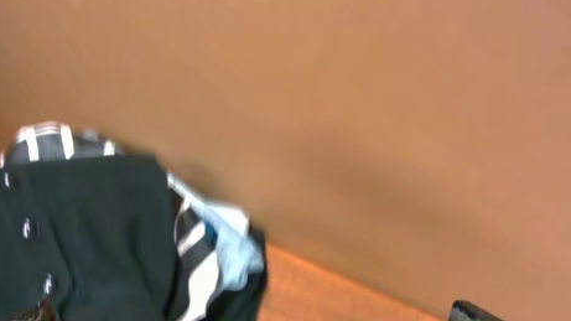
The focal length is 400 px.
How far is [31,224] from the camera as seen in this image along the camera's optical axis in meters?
0.26

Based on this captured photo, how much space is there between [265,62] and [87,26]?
16.6cm

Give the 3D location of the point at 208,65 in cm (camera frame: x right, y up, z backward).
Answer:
(-6.3, 7.7, -32.6)

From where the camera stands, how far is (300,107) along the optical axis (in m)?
0.33

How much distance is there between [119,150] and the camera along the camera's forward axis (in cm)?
36.0

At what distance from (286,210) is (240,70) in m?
0.18

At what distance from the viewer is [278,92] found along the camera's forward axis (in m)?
0.32

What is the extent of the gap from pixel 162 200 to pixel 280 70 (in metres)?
0.14

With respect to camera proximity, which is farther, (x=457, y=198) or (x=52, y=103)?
(x=52, y=103)

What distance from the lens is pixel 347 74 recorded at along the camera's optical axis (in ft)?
0.96

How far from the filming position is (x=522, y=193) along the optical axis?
1.050 ft

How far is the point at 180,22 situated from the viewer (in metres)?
0.31

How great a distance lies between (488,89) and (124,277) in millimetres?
272

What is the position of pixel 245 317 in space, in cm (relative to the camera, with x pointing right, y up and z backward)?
(-4.2, -16.6, -41.4)

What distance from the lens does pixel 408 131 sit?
12.29 inches

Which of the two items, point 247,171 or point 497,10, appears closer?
point 497,10

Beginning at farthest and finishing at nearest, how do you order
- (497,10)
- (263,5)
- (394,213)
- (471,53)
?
(394,213), (263,5), (471,53), (497,10)

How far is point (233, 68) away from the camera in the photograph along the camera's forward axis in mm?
321

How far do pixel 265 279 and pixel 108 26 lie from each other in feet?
1.06

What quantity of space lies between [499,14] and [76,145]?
0.33 metres

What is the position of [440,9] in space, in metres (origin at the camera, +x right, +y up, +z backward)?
(0.088, 0.086, -0.241)

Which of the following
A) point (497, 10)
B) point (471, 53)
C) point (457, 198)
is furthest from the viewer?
point (457, 198)

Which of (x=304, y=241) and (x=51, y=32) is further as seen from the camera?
(x=304, y=241)
